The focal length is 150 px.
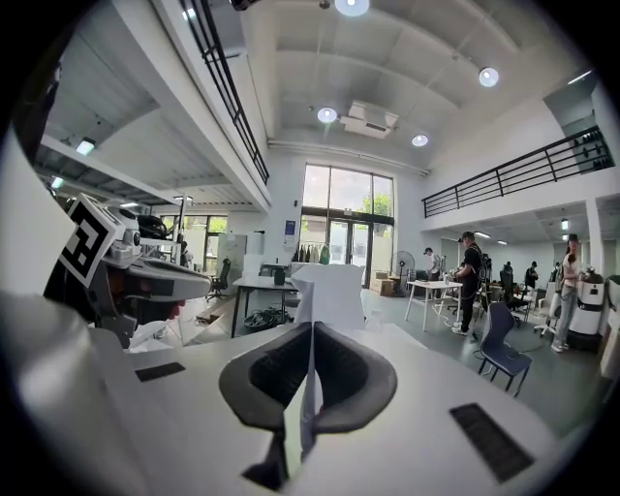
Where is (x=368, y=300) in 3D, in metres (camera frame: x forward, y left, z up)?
(3.973, -1.639, -1.451)

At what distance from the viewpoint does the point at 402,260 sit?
4654 mm

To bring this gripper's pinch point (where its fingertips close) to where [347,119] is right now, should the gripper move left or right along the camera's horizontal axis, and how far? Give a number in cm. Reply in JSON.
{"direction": "right", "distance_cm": 115.2}

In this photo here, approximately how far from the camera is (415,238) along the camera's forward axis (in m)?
5.271

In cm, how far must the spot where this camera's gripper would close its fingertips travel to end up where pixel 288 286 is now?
181.8

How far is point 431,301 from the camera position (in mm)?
2239

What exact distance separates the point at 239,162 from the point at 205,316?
315.5 cm

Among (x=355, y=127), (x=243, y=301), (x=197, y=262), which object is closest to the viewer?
(x=243, y=301)

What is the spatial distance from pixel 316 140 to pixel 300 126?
0.893m

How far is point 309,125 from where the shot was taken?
15.130 ft

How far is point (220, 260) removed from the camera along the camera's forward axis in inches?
176.16

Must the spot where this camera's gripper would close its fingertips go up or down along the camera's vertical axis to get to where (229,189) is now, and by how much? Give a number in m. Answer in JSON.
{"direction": "up", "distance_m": 1.795}

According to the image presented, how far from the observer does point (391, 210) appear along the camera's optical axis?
18.426 feet

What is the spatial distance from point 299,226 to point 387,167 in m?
4.573

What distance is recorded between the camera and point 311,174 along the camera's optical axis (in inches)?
209.64

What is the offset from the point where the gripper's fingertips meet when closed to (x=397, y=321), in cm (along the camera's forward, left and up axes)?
(246.6, -175.0, -138.1)

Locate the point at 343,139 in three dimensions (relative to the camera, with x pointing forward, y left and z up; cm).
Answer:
(482.7, -121.8, 428.3)

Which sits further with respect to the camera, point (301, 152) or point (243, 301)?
point (301, 152)

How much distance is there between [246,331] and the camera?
6.678ft

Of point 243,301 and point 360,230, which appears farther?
point 360,230

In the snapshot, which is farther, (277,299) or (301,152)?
(301,152)

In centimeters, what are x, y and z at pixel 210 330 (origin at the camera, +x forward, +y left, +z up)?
(188.0, 159.7, -126.7)

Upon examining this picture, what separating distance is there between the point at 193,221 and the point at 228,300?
3.975m

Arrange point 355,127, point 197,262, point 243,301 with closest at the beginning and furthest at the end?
point 243,301
point 355,127
point 197,262

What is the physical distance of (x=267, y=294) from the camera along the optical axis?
4.282 meters

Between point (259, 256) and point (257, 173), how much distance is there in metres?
2.612

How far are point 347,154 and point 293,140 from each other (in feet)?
7.042
